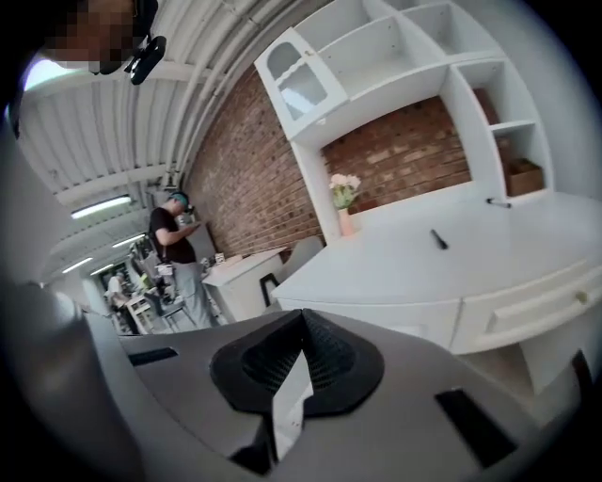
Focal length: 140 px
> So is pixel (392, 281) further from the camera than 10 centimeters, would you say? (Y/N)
Y
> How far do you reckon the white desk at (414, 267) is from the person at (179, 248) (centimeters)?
146.3
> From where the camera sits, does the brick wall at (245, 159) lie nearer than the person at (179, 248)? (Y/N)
N
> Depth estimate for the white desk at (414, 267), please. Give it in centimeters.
23.2
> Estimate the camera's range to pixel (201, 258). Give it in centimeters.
187.9
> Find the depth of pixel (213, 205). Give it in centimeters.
181.0
